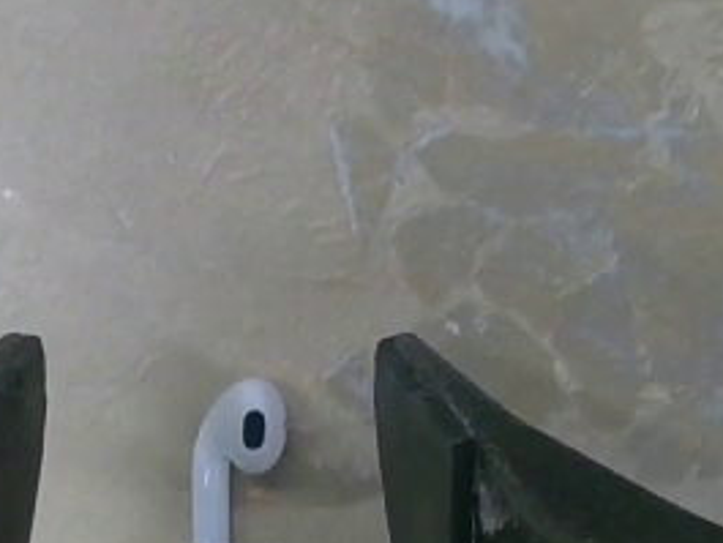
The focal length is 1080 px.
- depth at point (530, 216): 19.1 cm
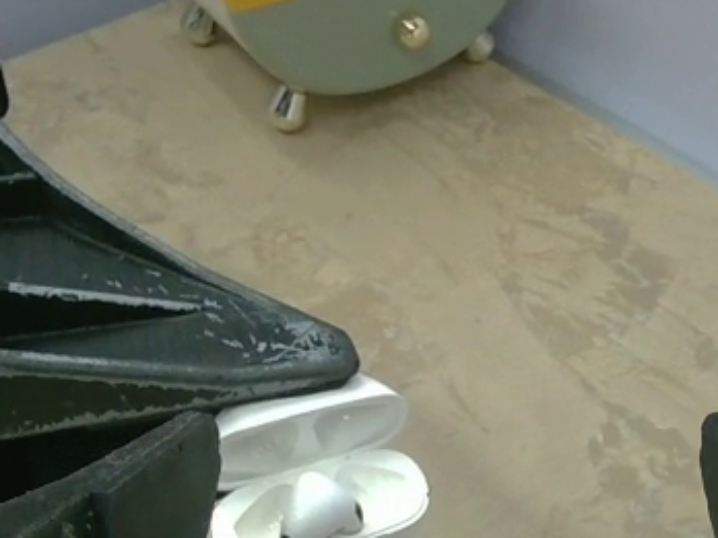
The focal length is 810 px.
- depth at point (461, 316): 42.4 cm
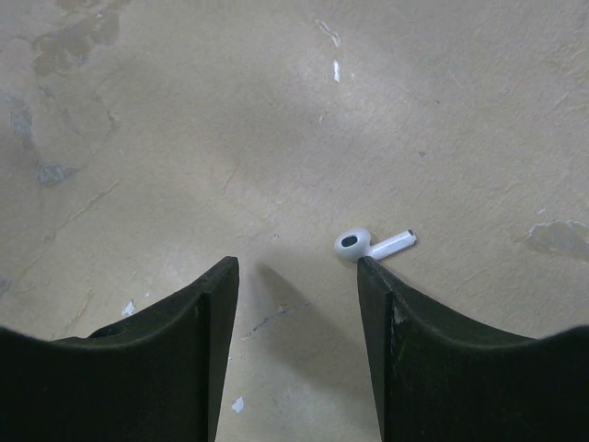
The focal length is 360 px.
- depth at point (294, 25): 16.8 cm
